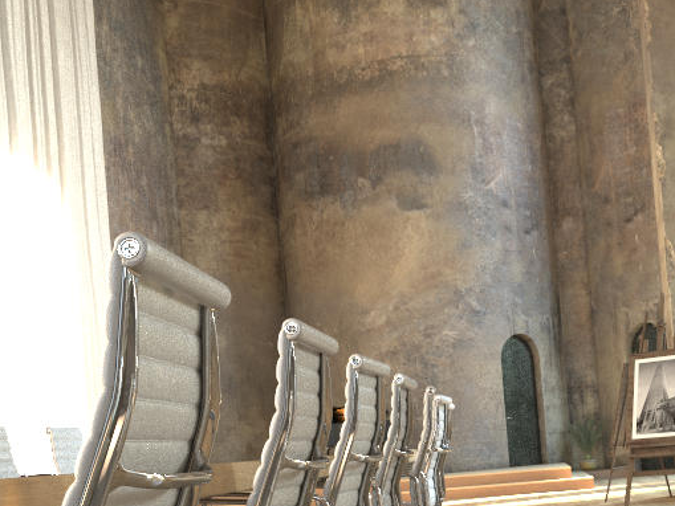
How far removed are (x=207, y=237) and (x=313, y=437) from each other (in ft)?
60.6

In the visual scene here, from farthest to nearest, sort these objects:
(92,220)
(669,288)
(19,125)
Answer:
(92,220)
(19,125)
(669,288)

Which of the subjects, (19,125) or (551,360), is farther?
(551,360)

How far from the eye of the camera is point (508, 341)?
2004cm

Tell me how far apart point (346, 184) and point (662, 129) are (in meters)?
8.12

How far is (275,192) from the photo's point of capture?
72.8 feet

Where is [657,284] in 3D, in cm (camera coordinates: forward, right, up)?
(1946, 539, -50)

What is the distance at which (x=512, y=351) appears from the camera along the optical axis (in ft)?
65.8

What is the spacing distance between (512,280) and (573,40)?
475 centimetres

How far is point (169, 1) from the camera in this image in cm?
2148

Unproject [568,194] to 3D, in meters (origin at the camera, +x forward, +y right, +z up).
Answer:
(21.47, 4.23, 1.08)

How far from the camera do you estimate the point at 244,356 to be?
20.8m

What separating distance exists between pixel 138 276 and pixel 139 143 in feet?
59.3

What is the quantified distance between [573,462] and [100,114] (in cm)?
1012

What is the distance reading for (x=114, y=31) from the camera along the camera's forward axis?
18.6m

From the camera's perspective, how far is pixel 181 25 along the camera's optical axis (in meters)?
21.5

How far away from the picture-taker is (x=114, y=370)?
4.24ft

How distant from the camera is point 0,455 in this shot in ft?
17.2

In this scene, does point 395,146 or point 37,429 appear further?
point 395,146

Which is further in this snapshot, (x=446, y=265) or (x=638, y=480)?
(x=446, y=265)

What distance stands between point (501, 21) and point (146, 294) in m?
20.2

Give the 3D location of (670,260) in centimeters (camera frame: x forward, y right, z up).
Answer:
(1276, 367, -7)

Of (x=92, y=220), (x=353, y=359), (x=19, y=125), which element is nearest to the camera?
(x=353, y=359)
